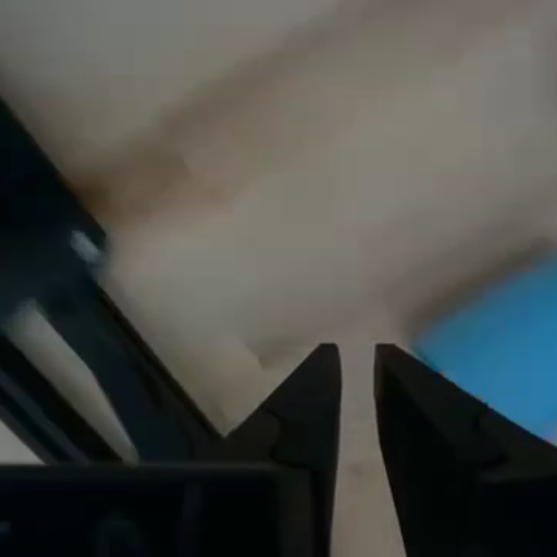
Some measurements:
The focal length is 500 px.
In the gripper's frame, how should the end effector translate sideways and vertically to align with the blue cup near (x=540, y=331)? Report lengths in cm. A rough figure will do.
Shift 10 cm to the right and 5 cm down.
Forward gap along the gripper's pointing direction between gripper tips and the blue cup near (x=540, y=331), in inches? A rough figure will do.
Still 5 in.
